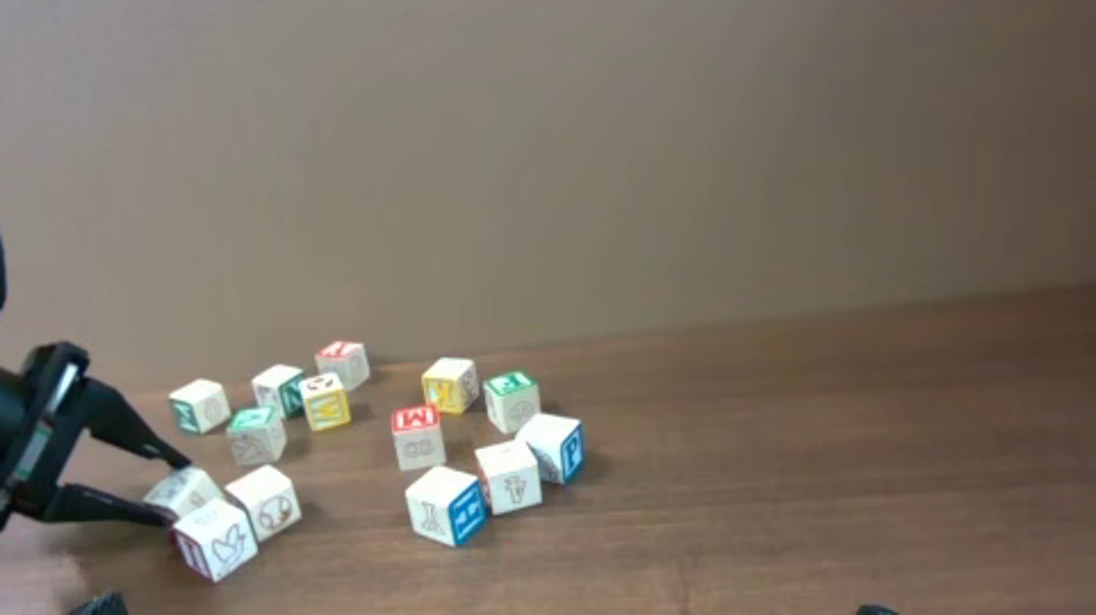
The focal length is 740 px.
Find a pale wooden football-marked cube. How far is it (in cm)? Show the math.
Location: (445, 495)
Endpoints: (409, 506), (484, 506)
Apparent size = 484 - 409 = 75 px
Actual size ≈ 4.2 cm
Distance = focal length × actual size / apparent size = 740 × 4.2 / 75 = 41.4 cm
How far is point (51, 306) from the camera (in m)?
0.634
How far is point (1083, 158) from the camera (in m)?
0.556
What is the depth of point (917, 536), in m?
0.367
